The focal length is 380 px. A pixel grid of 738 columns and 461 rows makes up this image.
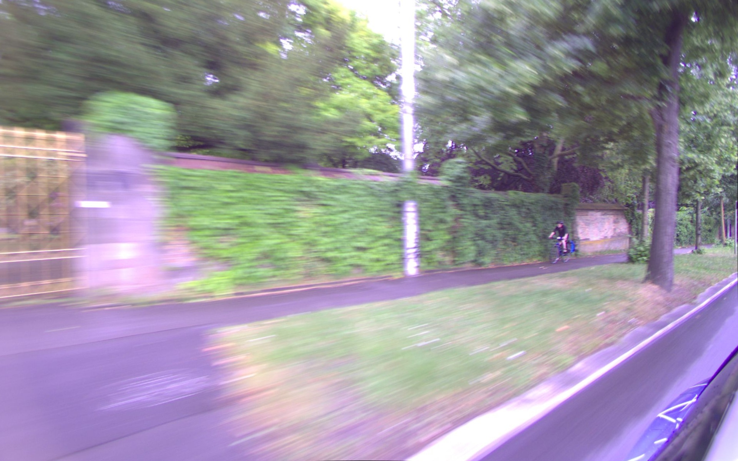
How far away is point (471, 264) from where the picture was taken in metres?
11.9

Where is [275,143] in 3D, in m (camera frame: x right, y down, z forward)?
(-2.01, -1.81, 8.71)

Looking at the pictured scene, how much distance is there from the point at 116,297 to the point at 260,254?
2.47 meters

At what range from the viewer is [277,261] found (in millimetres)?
7861

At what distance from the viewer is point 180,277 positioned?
6.70 meters

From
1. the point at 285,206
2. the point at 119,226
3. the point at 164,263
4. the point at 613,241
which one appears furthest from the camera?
the point at 613,241

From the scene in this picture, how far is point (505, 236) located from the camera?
13269 millimetres

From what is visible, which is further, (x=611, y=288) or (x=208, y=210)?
(x=611, y=288)

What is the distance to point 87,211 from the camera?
582 centimetres

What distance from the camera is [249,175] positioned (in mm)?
7381

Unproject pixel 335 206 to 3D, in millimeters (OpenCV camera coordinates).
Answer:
(-653, -441, 8711)

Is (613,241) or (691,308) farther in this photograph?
(613,241)

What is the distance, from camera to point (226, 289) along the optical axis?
6.89 meters

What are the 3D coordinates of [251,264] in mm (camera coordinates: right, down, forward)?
(-2167, 718, 7356)

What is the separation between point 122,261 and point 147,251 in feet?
1.22

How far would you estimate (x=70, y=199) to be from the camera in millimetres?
5844

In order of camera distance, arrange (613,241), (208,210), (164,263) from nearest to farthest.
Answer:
(164,263)
(208,210)
(613,241)

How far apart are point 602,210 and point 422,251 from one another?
14475 mm

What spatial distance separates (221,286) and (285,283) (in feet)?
4.30

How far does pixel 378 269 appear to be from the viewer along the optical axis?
9487mm

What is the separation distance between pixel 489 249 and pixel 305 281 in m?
6.93

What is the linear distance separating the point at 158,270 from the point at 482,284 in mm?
6522

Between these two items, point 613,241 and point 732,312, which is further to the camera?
point 613,241
